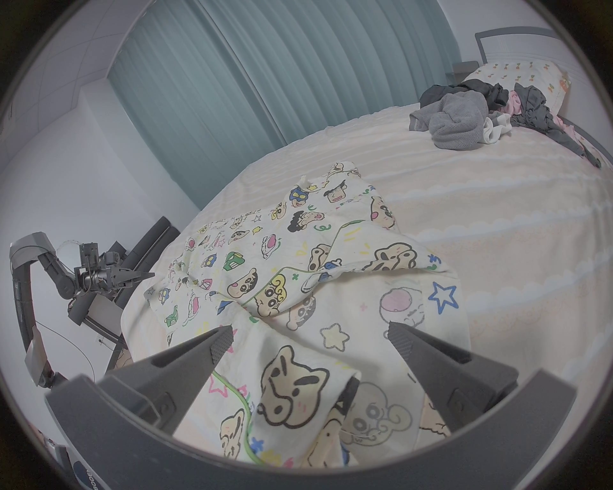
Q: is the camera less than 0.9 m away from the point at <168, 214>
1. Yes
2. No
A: 2
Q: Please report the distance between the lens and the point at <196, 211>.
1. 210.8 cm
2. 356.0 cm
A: 1
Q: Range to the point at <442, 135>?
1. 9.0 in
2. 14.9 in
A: 1
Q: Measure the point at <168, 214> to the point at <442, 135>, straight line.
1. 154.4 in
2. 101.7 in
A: 2
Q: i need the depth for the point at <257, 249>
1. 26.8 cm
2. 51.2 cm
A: 1
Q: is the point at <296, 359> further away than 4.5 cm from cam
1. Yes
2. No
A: 1
